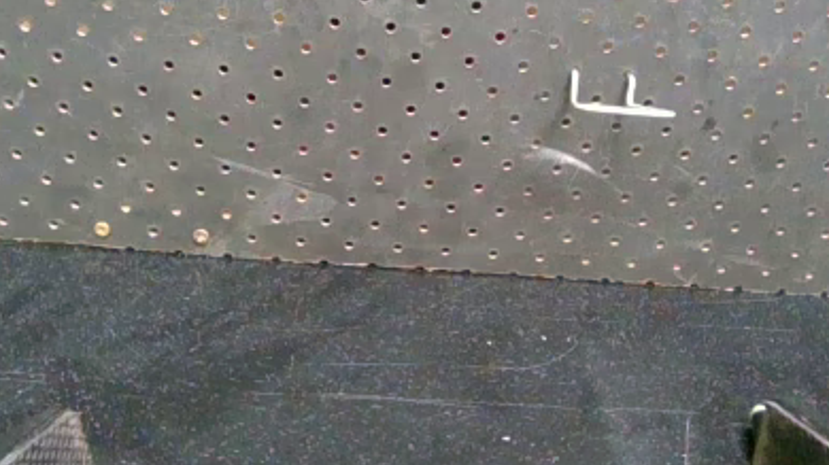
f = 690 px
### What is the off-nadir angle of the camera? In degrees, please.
55 degrees

